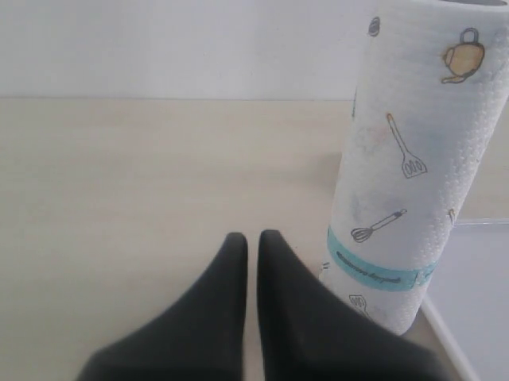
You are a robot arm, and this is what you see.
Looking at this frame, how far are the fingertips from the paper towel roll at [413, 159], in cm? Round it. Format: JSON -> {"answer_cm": 13}
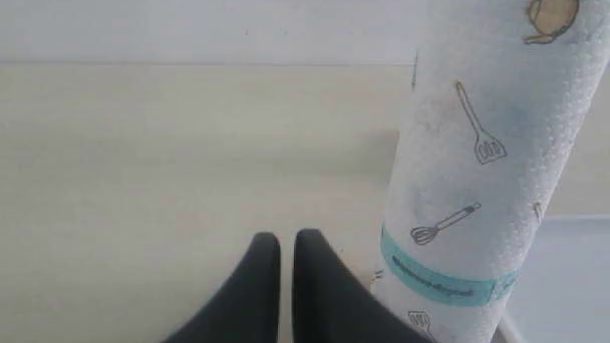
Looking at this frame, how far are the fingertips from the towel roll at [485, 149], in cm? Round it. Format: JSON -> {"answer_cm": 13}
